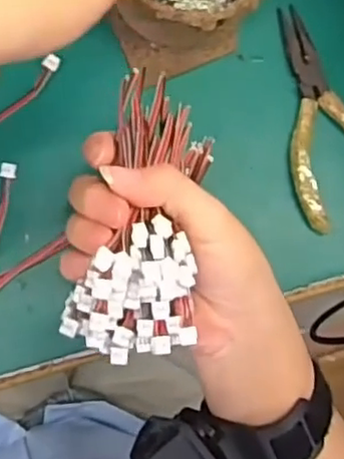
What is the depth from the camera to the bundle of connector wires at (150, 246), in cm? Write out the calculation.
Opposite edges: (188, 106), (118, 364)
Real span across the view ≈ 12.1 cm
Apparent span = sqrt((188 - 118)^2 + (364 - 106)^2) = 267 px
Focal length ≈ 660 px
Distance = focal length * real span / apparent span = 660 * 12.1 / 267 = 29.9 cm
